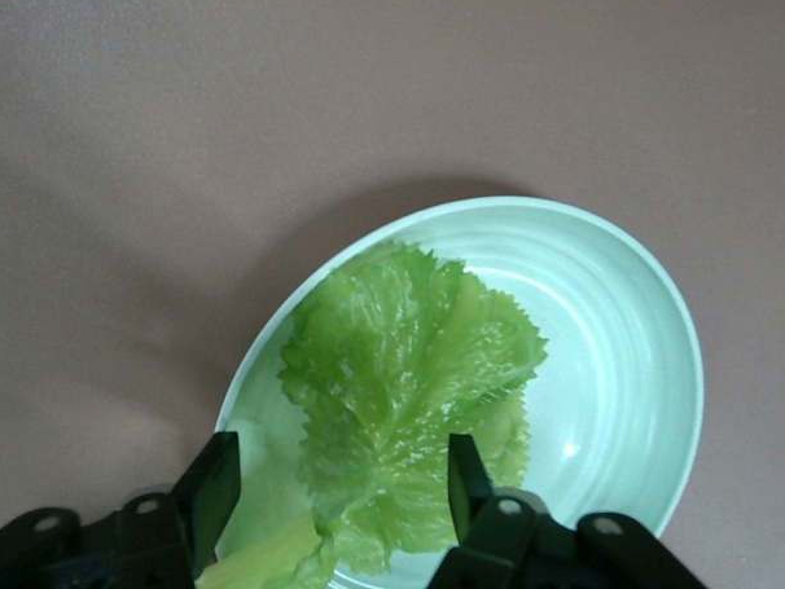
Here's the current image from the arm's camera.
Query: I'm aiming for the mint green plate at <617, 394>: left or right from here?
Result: right
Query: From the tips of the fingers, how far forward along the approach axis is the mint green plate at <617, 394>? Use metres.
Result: 0.050 metres
